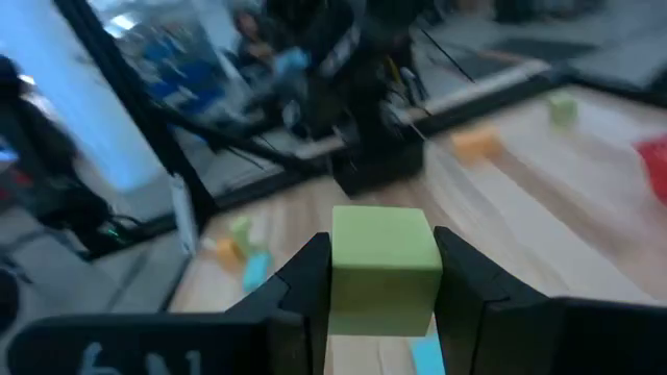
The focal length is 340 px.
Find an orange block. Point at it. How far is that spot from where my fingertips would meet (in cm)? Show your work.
Where the fingertips would meet: at (371, 247), depth ~ 10.9 cm
Orange block: at (475, 142), depth ~ 51.0 cm
Forward = object depth - fingertip depth = 51.0 - 10.9 = 40.1 cm
Right of the fingertips ~ 19.8 cm
Down from the fingertips ~ -9.2 cm
Straight-line distance = sqrt(forward**2 + right**2 + down**2) = sqrt(40.1**2 + 19.8**2 + (-9.2)**2) = 45.7 cm
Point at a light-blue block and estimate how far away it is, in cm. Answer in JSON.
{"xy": [257, 265], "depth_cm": 45.7}
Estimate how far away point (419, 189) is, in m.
0.504
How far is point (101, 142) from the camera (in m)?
3.387
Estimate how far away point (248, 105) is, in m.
1.058
